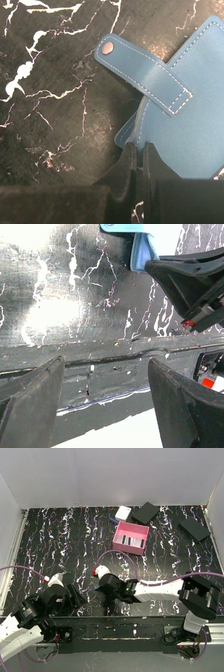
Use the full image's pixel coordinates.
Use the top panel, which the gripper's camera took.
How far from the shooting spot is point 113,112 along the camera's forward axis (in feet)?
0.549

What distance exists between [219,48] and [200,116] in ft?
0.159

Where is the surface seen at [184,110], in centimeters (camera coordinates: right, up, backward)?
(5.0, 0.1, -15.1)

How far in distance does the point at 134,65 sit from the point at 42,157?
98 millimetres

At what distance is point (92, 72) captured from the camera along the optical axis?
0.165 metres

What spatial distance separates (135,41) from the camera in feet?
0.523

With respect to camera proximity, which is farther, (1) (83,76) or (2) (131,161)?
(1) (83,76)

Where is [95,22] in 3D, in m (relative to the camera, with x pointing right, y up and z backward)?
(-0.010, 0.062, -0.161)

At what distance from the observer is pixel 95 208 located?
0.034 meters

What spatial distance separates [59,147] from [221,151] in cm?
12.2

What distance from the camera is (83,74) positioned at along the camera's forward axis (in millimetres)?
166

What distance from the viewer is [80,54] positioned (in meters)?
0.165

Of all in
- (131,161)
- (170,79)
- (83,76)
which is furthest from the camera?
(83,76)

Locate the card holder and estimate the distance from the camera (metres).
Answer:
(214, 106), 0.152 metres

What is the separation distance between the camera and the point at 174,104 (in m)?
0.149

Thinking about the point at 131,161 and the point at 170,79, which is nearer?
the point at 131,161

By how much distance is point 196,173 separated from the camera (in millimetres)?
160
